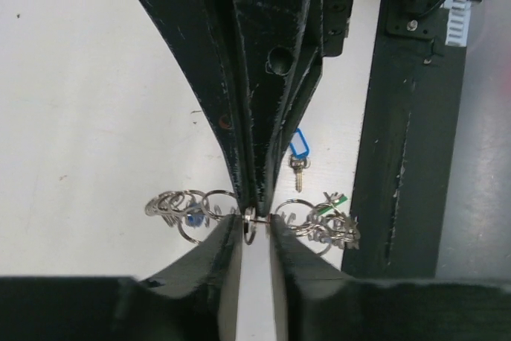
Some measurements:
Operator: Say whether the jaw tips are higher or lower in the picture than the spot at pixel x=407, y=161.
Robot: lower
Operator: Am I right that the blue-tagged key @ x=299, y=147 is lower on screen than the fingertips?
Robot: no
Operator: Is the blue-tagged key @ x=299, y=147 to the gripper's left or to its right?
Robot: right
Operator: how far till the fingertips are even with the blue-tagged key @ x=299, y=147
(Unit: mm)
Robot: 245
